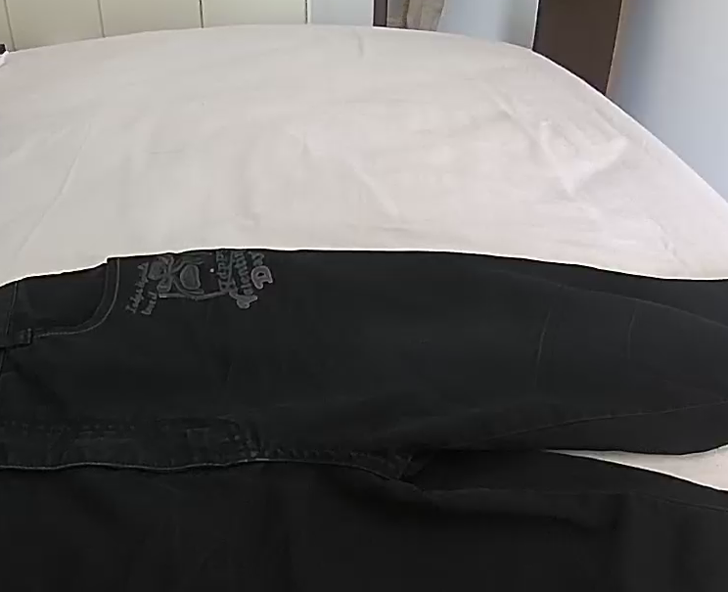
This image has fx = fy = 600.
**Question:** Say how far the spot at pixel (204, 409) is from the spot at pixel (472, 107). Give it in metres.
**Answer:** Approximately 0.749 metres.

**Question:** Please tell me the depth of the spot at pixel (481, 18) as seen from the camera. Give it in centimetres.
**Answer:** Approximately 349.4 centimetres.

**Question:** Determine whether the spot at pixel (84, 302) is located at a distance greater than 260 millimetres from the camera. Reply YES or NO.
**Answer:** YES.

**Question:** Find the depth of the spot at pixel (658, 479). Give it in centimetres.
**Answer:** Approximately 31.9 centimetres.

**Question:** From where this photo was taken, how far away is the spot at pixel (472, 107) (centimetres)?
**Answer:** Approximately 92.1 centimetres.

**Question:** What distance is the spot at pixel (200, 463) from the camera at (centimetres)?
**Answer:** Approximately 28.9 centimetres.

